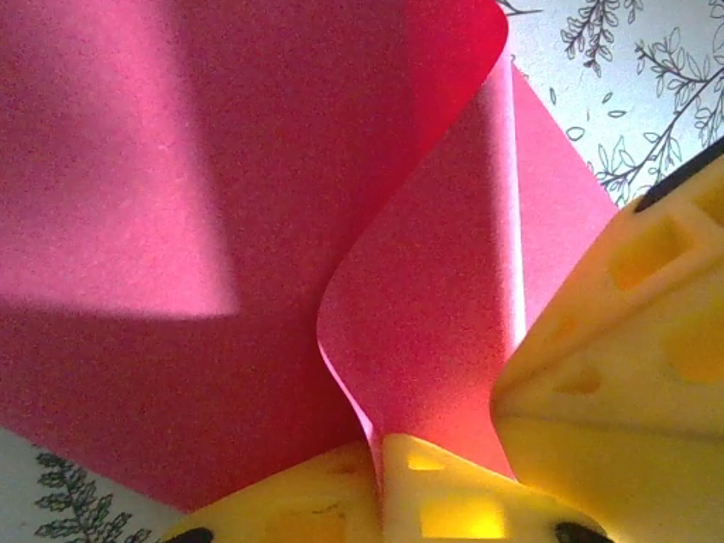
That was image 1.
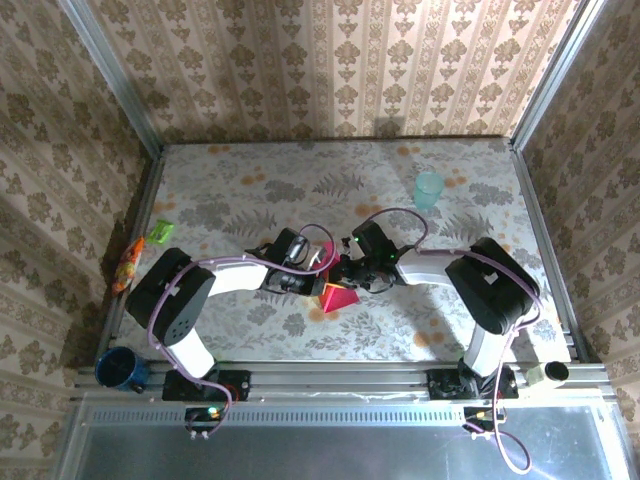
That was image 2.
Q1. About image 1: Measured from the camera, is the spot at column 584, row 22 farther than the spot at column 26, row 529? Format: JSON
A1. {"result": true}

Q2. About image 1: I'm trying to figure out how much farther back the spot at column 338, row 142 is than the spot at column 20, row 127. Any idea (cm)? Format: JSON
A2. {"result_cm": 2.1}

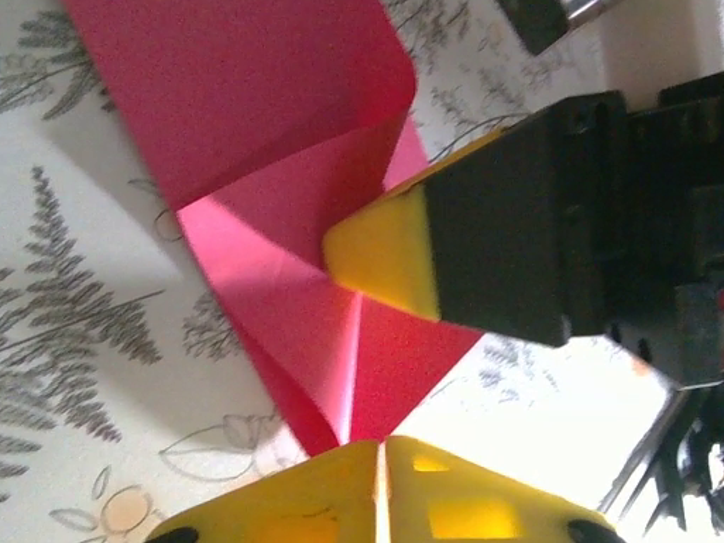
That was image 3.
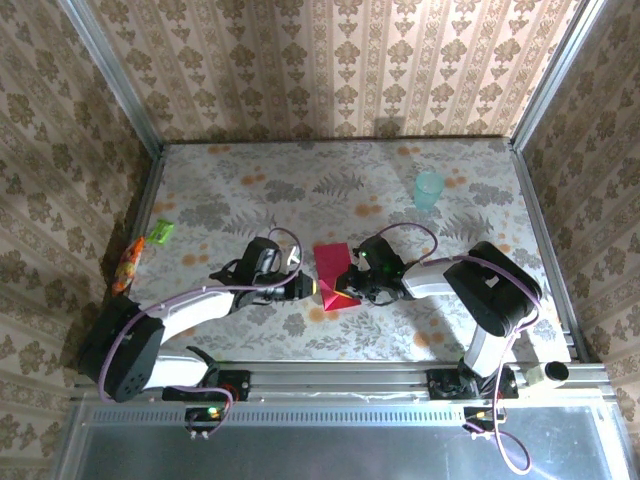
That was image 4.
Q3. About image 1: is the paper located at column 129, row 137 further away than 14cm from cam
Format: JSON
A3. {"result": false}

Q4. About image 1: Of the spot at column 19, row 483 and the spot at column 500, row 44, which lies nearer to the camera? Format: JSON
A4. {"result": "spot at column 19, row 483"}

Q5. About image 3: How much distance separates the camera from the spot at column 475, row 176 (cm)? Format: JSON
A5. {"result_cm": 13.4}

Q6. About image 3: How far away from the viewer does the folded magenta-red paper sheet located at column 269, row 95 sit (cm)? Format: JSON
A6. {"result_cm": 15.2}

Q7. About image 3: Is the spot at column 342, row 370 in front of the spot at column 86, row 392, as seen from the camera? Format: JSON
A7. {"result": false}

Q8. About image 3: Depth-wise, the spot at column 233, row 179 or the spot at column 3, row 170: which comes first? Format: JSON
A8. {"result": "spot at column 3, row 170"}

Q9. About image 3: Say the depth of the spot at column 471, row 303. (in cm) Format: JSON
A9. {"result_cm": 13.8}

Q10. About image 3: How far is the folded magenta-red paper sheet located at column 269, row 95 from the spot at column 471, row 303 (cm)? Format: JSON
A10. {"result_cm": 7.9}

